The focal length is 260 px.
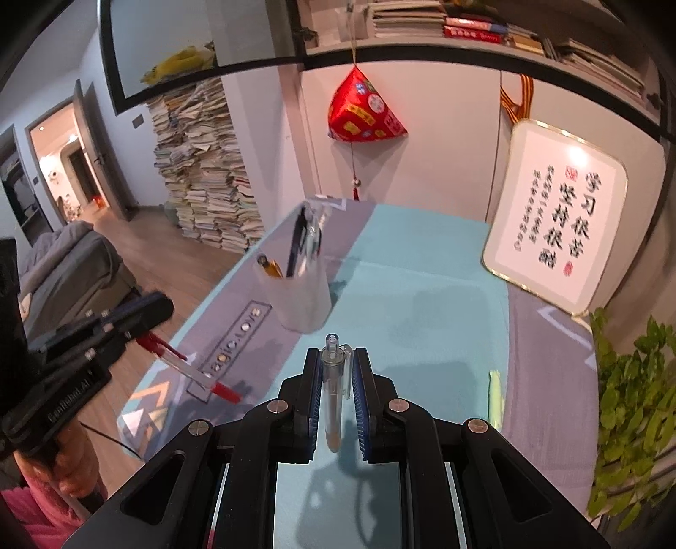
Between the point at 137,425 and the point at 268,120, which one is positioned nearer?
the point at 137,425

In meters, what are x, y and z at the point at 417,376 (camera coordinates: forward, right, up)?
(0.259, 0.087, -0.094)

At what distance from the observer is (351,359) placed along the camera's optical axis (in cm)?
12.5

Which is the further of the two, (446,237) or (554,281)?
(446,237)

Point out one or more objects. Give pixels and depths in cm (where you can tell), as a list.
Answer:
- red-capped pen [190, 369]
- clear pen [332, 393]
- green highlighter [494, 397]: 21.5 cm

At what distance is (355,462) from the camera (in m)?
0.204

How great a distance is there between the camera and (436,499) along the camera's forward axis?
4.2 cm

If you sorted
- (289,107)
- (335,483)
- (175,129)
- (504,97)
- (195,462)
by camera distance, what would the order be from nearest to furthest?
1. (195,462)
2. (335,483)
3. (504,97)
4. (289,107)
5. (175,129)

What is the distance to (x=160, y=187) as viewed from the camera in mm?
1938

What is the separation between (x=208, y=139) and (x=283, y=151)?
49.5cm

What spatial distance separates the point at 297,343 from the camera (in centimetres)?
31.0

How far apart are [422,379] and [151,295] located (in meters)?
0.261

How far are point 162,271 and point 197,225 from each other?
384 mm

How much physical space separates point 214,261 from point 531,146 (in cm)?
148.1

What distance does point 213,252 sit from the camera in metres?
1.434

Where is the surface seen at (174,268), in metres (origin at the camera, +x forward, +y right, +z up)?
(1.391, -1.000, 0.123)

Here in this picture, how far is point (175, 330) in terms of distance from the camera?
103.8cm

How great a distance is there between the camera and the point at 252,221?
3.706ft
